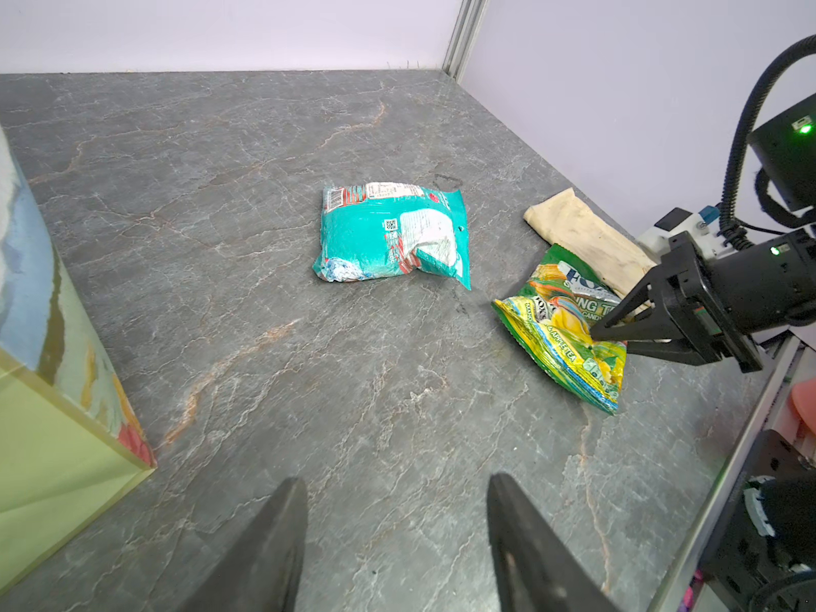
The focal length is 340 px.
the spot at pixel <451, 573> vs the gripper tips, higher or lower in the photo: lower
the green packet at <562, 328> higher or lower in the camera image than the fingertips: higher
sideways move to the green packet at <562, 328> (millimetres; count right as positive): +164
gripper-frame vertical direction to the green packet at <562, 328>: down
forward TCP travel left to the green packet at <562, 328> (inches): 8.5
